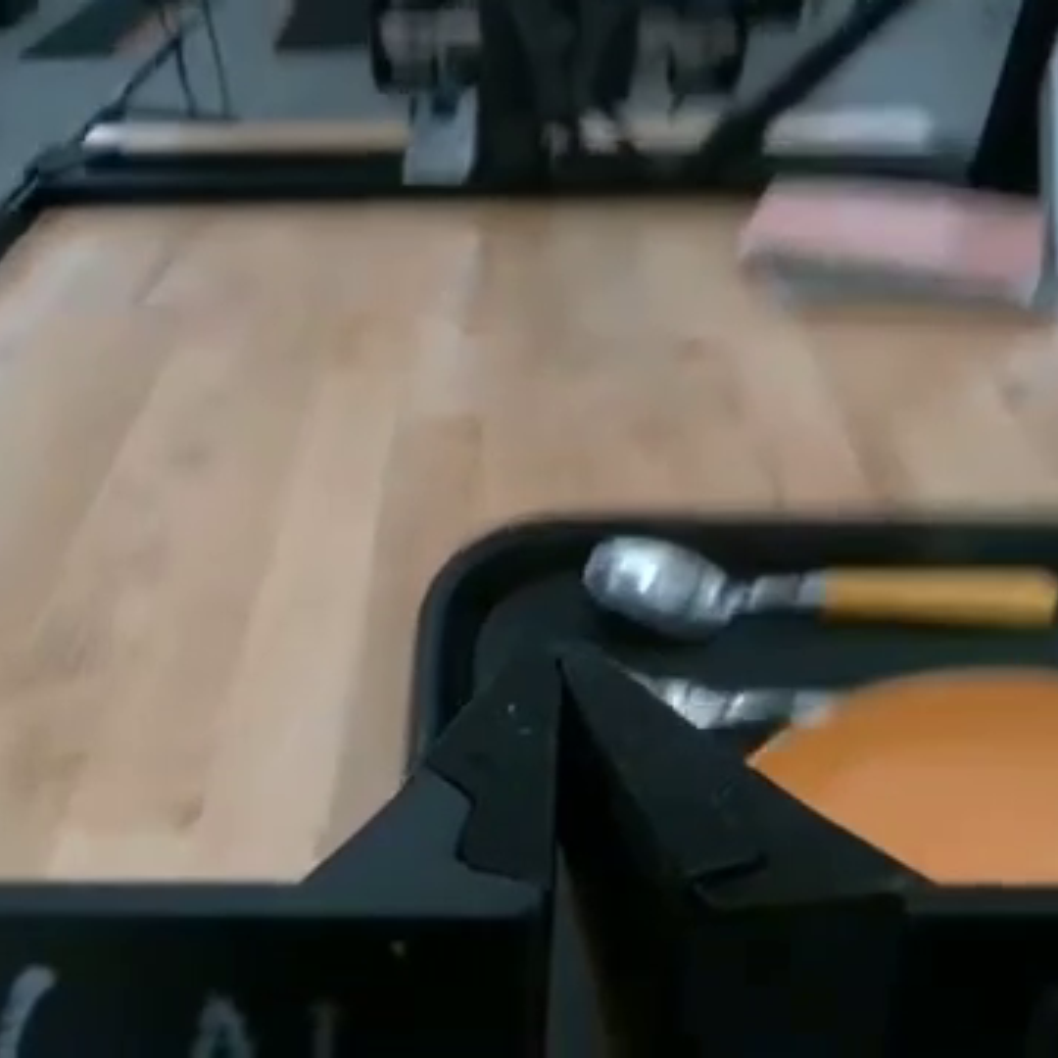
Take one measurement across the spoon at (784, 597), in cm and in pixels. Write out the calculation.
Actual span ≈ 19.0 cm
Endpoints: (582, 582), (1054, 618)
Span in the image = √((1054 − 582)² + (618 − 582)²) = 473 px
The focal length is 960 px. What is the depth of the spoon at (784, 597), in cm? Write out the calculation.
Depth = focal length × actual span / span in the image = 960 × 19.0 / 473 = 38.6 cm
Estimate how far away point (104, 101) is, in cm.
356.5
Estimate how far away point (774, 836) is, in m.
0.064
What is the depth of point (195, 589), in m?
0.416
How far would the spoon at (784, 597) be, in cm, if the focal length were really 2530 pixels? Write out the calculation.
Depth = focal length × actual span / span in the image = 2530 × 19.0 / 473 = 101.6 cm
